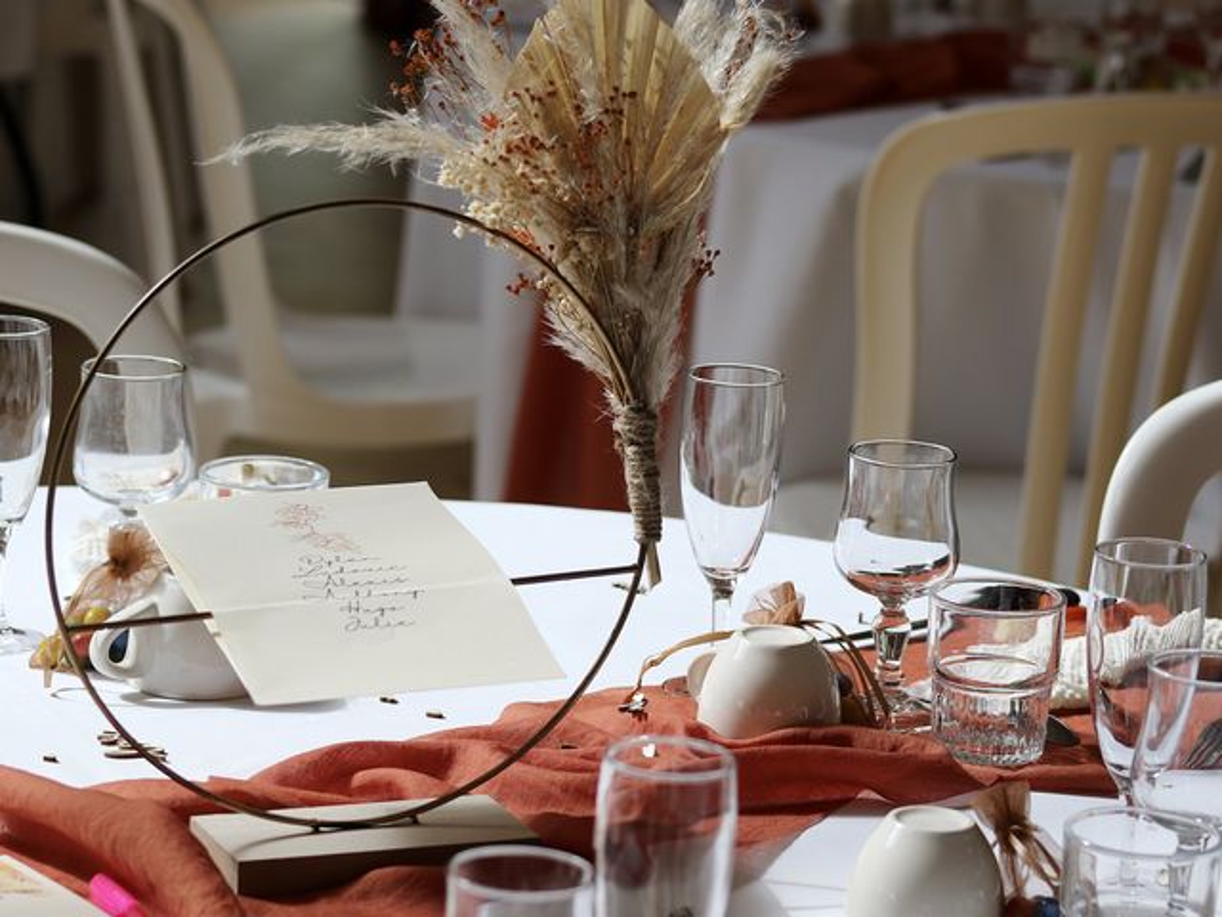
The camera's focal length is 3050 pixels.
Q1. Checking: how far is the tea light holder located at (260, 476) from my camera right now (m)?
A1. 1.75

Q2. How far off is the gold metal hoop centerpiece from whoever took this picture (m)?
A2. 1.45

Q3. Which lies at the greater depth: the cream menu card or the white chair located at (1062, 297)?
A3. white chair

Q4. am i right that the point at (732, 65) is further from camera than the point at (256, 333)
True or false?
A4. false

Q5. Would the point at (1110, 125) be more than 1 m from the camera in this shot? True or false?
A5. true

